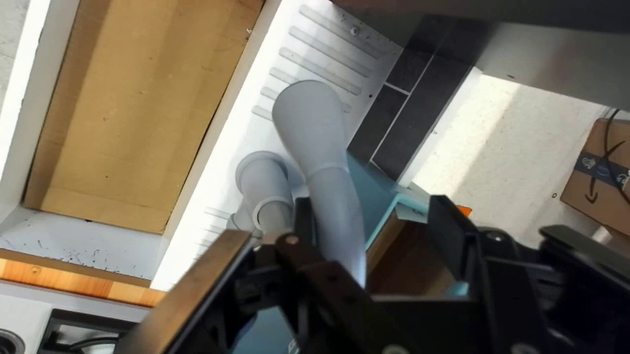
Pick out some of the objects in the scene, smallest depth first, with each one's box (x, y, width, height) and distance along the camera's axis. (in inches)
- light blue box: [348, 155, 82, 95], 8.2 in
- cardboard box: [366, 205, 89, 92], 10.6 in
- grey plastic pipe: [236, 151, 57, 84], 12.3 in
- cardboard box: [23, 0, 240, 234], 14.8 in
- cardboard box: [561, 119, 69, 116], 47.6 in

